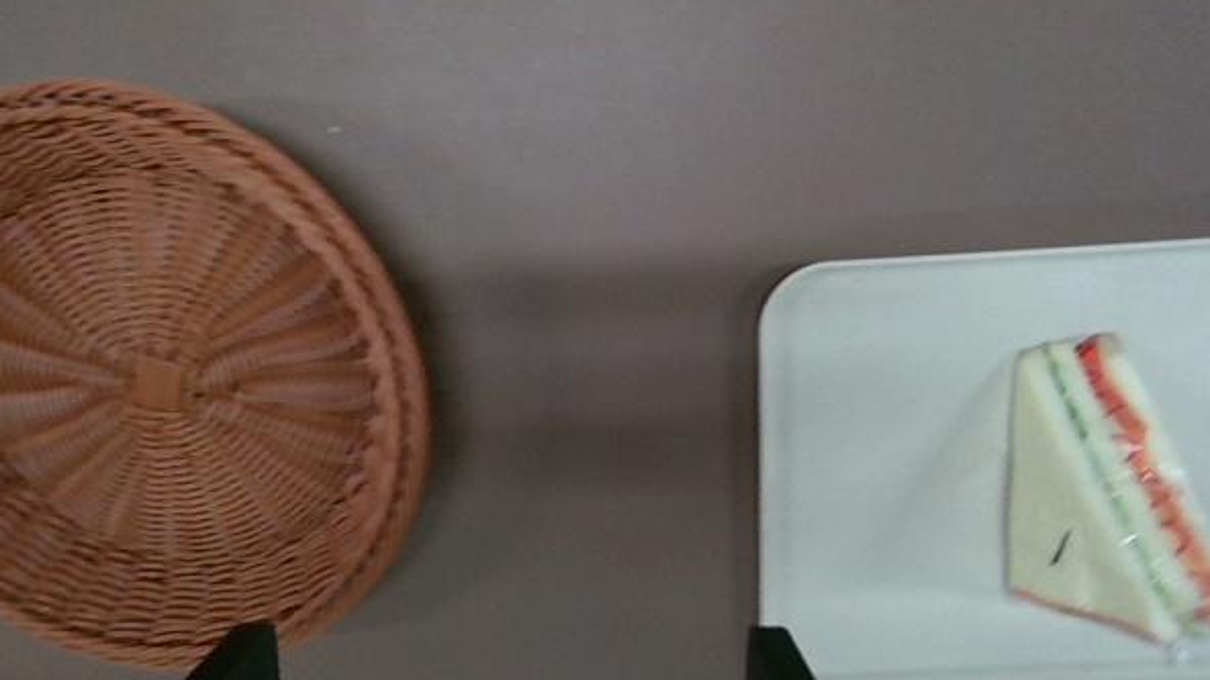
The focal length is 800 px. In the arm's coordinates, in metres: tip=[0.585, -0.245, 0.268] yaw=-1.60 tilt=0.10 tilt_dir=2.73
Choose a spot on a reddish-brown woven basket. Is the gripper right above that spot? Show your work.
Reddish-brown woven basket: pixel (174, 389)
Going straight down, the gripper lands at: (569, 353)
Offset right in the picture ≈ -0.208 m
Offset up in the picture ≈ -0.014 m
Picture right, in the arm's axes = (cos(yaw), sin(yaw)) = (cos(-1.60), sin(-1.60)) = (-0.029, -1.000)
Picture up, in the arm's axes = (-sin(yaw), cos(yaw)) = (1.000, -0.029)
Move = offset right × picture right + offset up × picture up = -0.208 × (-0.029, -1.000) + (-0.014) × (1.000, -0.029) = (-0.008, 0.208) m
Target = tip + move = (0.585, -0.245) + (-0.008, 0.208) = (0.577, -0.037) m
Distance to move = √((-0.008)² + 0.208²) = 0.208 m
Lined up (within 0.02 m)? 0.208 ≥ 0.02, so no
